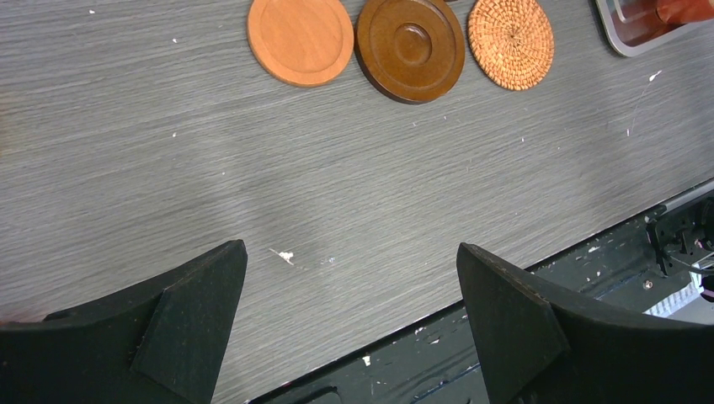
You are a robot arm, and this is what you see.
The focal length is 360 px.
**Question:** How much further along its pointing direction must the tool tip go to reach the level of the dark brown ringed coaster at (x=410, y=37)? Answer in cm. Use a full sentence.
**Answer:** Ignoring sideways offset, the dark brown ringed coaster at (x=410, y=37) is ahead of the fingertips along the approach axis by 25.0 cm.

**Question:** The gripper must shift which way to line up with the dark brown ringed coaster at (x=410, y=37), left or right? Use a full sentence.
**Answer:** Relative to the gripper, the dark brown ringed coaster at (x=410, y=37) is on the right.

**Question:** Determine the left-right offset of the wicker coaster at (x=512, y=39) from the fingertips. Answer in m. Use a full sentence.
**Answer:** Relative to the jaws, the side-to-side position of the wicker coaster at (x=512, y=39) is 0.165 m right.

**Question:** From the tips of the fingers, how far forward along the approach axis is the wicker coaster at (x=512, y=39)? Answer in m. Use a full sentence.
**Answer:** The along-axis distance from the fingertips to the wicker coaster at (x=512, y=39) works out to 0.287 m.

